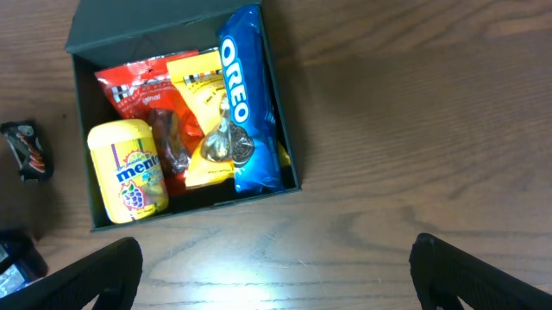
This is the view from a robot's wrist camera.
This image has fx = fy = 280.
<question>Is pixel (265, 251) more than 20 in from where the picture was taken? (Y/N)</question>
<answer>N</answer>
<question>I need the actual distance from pixel (464, 89) to pixel (368, 293), not the on-screen one. Answer in inches.</question>
<answer>9.9 in</answer>
<question>How far from the camera would you say pixel (496, 214) is? Answer in inches.</question>
<answer>11.7 in</answer>
<question>What distance is there between pixel (448, 203) and pixel (496, 214)? Answer in inches.</question>
<answer>2.0 in</answer>
